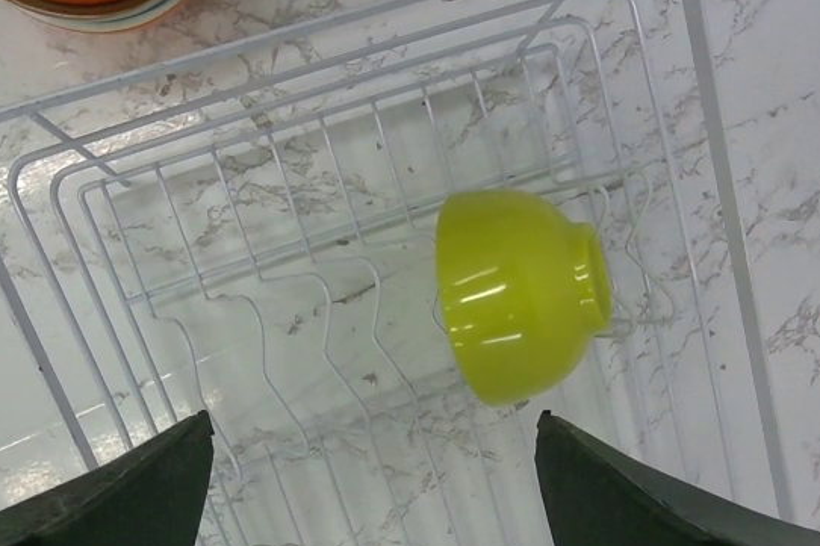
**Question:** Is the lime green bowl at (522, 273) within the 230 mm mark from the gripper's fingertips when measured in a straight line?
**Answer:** Yes.

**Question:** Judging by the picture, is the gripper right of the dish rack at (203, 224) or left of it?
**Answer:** Right.

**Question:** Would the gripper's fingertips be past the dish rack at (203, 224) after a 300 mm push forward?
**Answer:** Yes.

